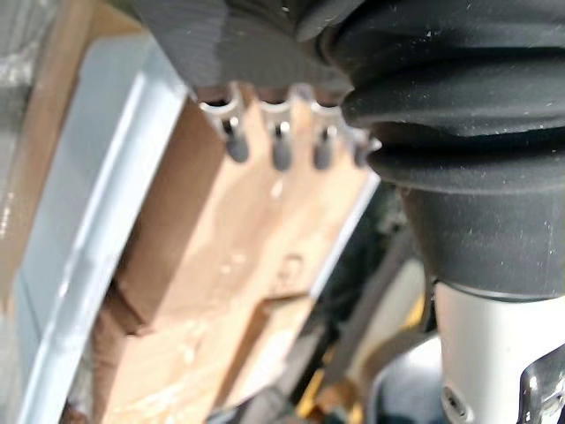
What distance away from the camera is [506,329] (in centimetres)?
6.7

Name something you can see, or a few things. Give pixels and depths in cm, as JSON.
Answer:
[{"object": "cardboard boxes", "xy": [229, 247], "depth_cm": 27.4}]

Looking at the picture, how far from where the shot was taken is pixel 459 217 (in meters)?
0.061

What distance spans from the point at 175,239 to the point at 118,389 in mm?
165

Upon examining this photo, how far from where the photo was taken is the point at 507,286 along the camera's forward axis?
0.063m

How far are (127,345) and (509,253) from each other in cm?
29.1

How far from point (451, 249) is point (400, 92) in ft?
0.129

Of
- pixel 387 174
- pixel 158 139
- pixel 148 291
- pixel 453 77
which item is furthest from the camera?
pixel 148 291

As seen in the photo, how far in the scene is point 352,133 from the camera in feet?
0.471

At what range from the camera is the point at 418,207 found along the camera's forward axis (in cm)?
6.7

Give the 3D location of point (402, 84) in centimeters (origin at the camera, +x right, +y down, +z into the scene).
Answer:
(2.2, -2.7, 5.2)

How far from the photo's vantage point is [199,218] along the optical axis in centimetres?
22.9

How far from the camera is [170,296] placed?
248mm

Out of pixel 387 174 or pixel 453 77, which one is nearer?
pixel 453 77

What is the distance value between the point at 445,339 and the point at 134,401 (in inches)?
13.28

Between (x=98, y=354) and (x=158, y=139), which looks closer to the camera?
(x=158, y=139)

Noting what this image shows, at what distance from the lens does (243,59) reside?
0.086 meters

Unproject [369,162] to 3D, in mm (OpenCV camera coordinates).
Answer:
(23, -16, 75)
